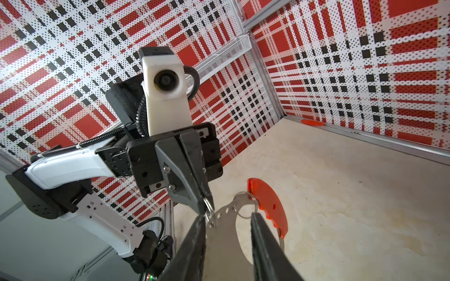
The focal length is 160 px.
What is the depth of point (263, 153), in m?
0.716
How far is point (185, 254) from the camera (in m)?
0.065
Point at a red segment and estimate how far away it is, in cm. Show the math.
Location: (86, 124)
Edge pixels: (82, 132), (95, 120)
Span in the image = √((95 − 82)² + (132 − 120)²) = 18 px
Physical span ≈ 6.6 cm
Distance from the camera = focal length × physical span ÷ span in the image = 160 × 6.6 ÷ 18 = 58.7 cm
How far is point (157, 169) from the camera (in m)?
0.173
